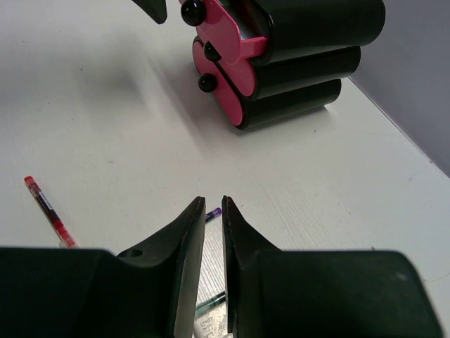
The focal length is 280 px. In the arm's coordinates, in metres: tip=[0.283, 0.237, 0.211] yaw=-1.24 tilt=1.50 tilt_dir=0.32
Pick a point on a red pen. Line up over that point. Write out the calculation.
Red pen: pixel (63, 234)
Where the gripper would land: (188, 286)
Gap right in the image ≈ -0.147 m
Gap up in the image ≈ 0.048 m
Image right, in the arm's axes = (cos(yaw), sin(yaw)) = (cos(-1.24), sin(-1.24)) = (0.325, -0.946)
Image up, in the arm's axes = (-sin(yaw), cos(yaw)) = (0.946, 0.325)
Move = gap right · image right + gap up · image up = -0.147 · (0.325, -0.946) + 0.048 · (0.946, 0.325) = (-0.002, 0.155) m
New position = tip + move = (0.283, 0.237) + (-0.002, 0.155) = (0.281, 0.392) m
Length of the move = √((-0.002)² + 0.155²) = 0.155 m
Lined up to begin with (within 0.02 m)? 0.155 ≥ 0.02, so no
